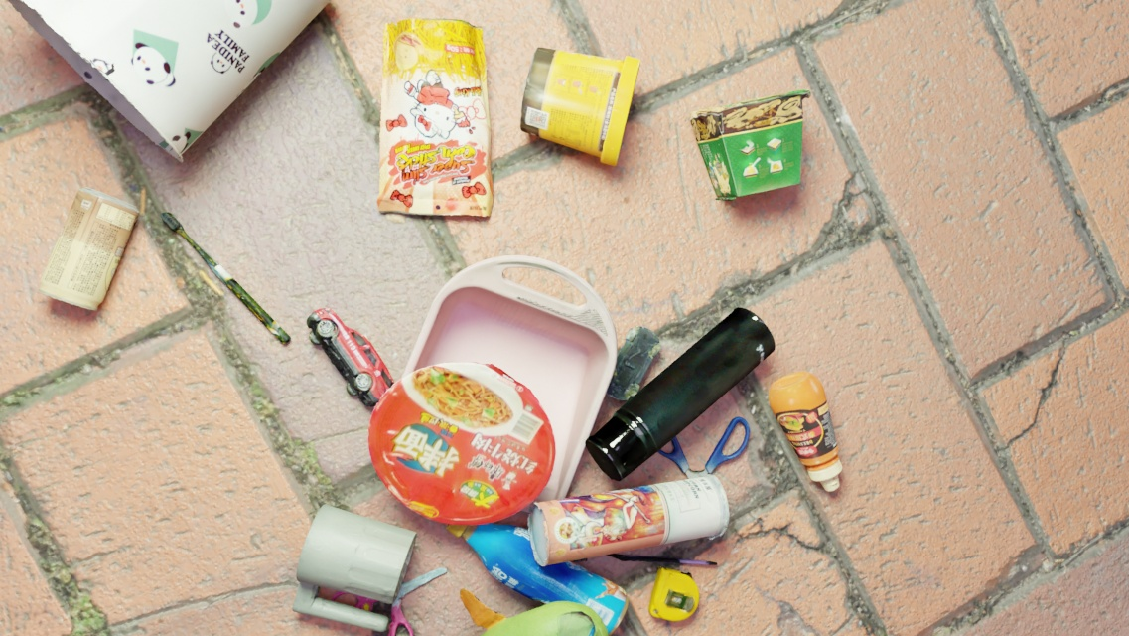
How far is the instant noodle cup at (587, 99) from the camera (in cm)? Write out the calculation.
Edges: (628, 56), (603, 163)
Physical size parallel to the image plane ~ 12.2 cm
Size in the image = sqrt((628 - 603)**2 + (163 - 56)**2) = 110 px
Focal length ~ 910 px
Depth = focal length * physical size / size in the image = 910 * 12.2 / 110 = 100.9 cm
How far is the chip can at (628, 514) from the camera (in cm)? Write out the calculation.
Edges: (530, 536), (728, 502)
Physical size parallel to the image plane ~ 22.2 cm
Size in the image = sqrt((728 - 530)**2 + (536 - 502)**2) = 201 px
Depth = focal length * physical size / size in the image = 910 * 22.2 / 201 = 100.5 cm
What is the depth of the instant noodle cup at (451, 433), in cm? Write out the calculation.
Edges: (368, 445), (555, 445)
Physical size parallel to the image plane ~ 19.8 cm
Size in the image = 555 - 368 = 187 px
Depth = focal length * physical size / size in the image = 910 * 19.8 / 187 = 96.4 cm
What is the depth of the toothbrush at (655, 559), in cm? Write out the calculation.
Edges: (609, 556), (717, 564)
Physical size parallel to the image plane ~ 12.7 cm
Size in the image = sqrt((717 - 609)**2 + (564 - 556)**2) = 108 px
Depth = focal length * physical size / size in the image = 910 * 12.7 / 108 = 107.0 cm
